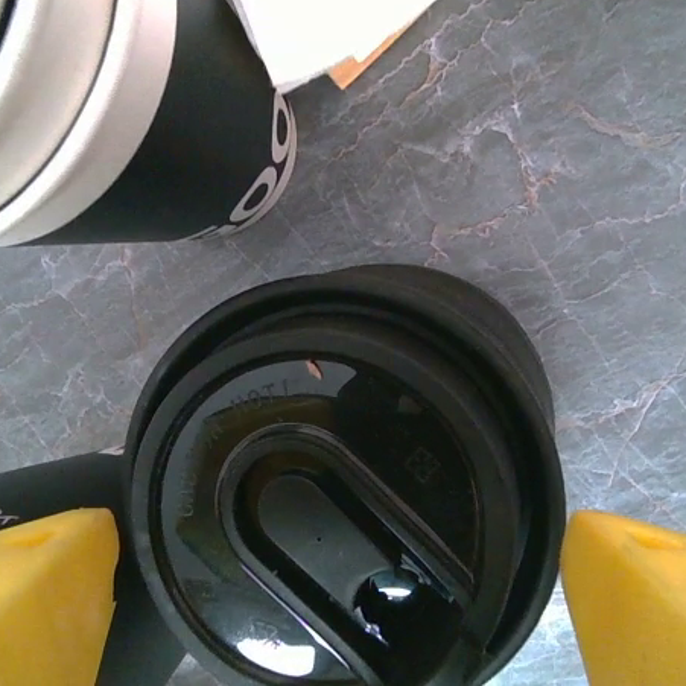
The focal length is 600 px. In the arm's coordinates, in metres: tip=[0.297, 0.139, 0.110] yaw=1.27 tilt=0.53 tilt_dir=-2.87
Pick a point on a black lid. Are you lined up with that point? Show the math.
Black lid: pixel (349, 487)
Spot straight below the gripper: (356, 521)
Error right in the picture ≈ -0.001 m
Error up in the picture ≈ 0.006 m
Picture right, in the arm's axes = (cos(yaw), sin(yaw)) = (cos(1.27), sin(1.27)) = (0.296, 0.955)
Picture up, in the arm's axes = (-sin(yaw), cos(yaw)) = (-0.955, 0.296)
Move = error right * picture right + error up * picture up = -0.001 * (0.296, 0.955) + 0.006 * (-0.955, 0.296) = (-0.006, 0.001) m
Goal = tip + move = (0.297, 0.139) + (-0.006, 0.001) = (0.291, 0.140) m
Length of the move = sqrt((-0.006)^2 + 0.001^2) = 0.006 m
Lined up (within 0.02 m)? 0.006 < 0.02, so yes
